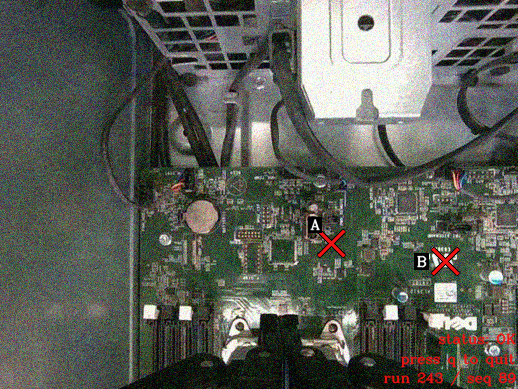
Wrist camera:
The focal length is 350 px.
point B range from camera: 8 inches
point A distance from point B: 3 inches
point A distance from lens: 8 inches
